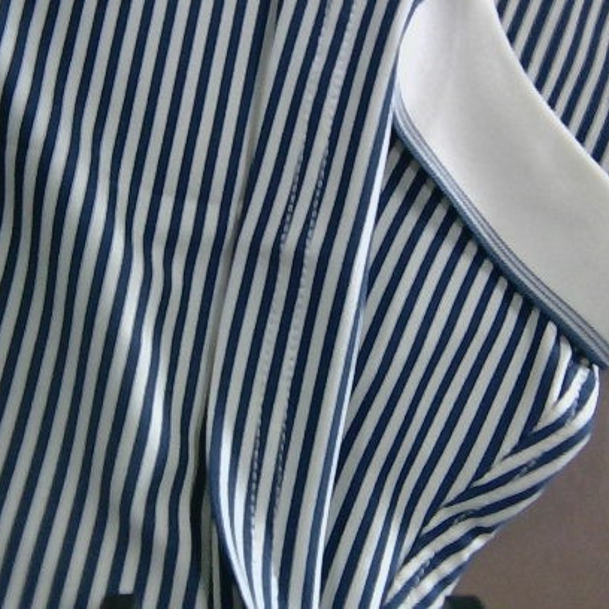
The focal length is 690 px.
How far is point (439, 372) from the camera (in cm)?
18.8
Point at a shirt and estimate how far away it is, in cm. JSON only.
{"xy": [196, 272], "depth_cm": 18.2}
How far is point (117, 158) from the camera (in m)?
0.182
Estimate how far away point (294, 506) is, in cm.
17.3
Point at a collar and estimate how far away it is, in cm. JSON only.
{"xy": [558, 224], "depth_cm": 19.1}
